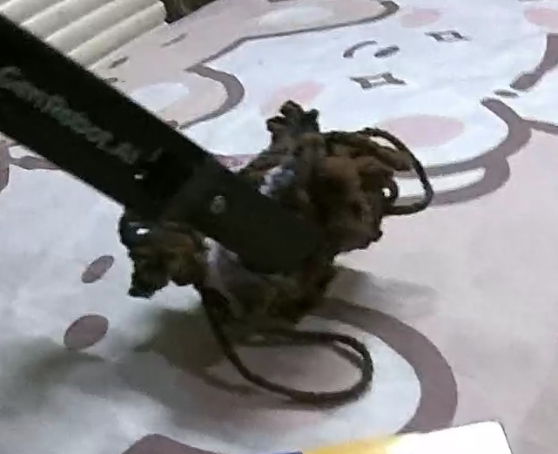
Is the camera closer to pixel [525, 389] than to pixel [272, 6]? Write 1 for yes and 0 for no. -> 1
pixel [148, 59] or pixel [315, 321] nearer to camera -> pixel [315, 321]
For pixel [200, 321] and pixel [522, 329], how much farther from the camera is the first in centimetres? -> 3.6 centimetres
